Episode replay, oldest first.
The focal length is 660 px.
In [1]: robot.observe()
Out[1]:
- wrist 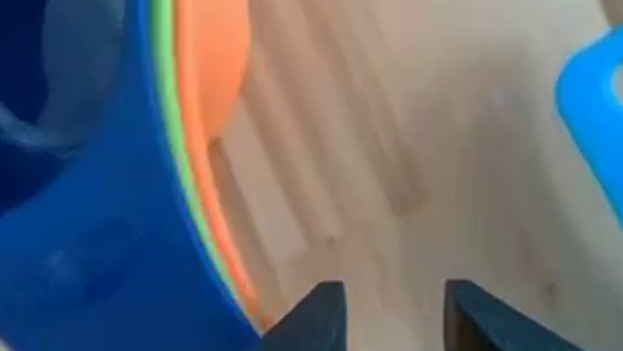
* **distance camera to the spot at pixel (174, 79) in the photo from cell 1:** 9.3 centimetres
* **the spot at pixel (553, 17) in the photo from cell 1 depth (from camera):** 13.6 centimetres
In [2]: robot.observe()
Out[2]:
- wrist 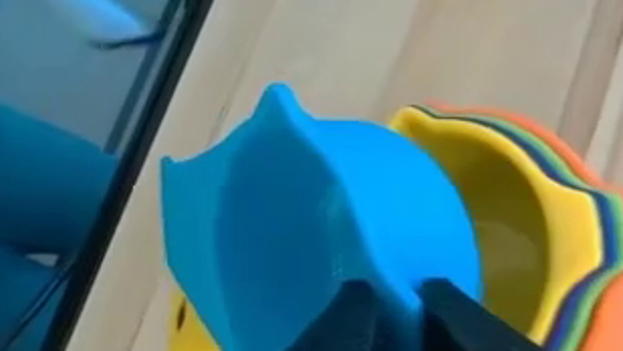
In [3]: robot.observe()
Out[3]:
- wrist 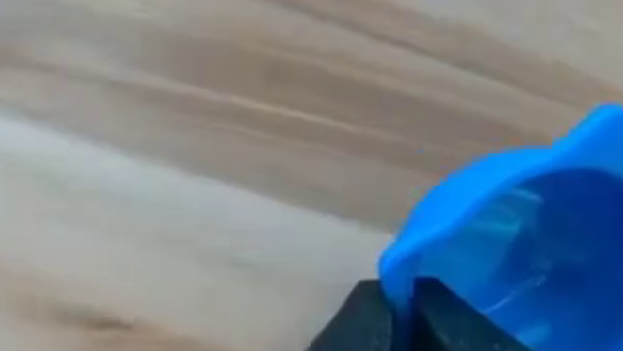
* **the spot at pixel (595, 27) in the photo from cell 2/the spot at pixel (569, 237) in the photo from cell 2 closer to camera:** the spot at pixel (569, 237) in the photo from cell 2
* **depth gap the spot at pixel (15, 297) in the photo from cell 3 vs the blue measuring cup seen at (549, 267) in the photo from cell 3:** 3.9 centimetres
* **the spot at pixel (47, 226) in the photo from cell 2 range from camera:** 80.6 centimetres
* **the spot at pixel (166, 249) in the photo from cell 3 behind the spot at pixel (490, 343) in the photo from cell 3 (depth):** 8.5 centimetres
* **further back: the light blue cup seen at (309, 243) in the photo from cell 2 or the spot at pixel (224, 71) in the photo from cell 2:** the spot at pixel (224, 71) in the photo from cell 2
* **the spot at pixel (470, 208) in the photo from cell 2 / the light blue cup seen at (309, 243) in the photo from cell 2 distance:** 5.1 centimetres
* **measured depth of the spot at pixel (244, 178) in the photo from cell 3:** 15.8 centimetres
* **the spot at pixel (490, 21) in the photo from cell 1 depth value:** 13.9 centimetres
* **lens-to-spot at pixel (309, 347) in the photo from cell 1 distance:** 7.7 centimetres
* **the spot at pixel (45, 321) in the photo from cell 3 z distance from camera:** 17.0 centimetres
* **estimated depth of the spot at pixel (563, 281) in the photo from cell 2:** 12.5 centimetres
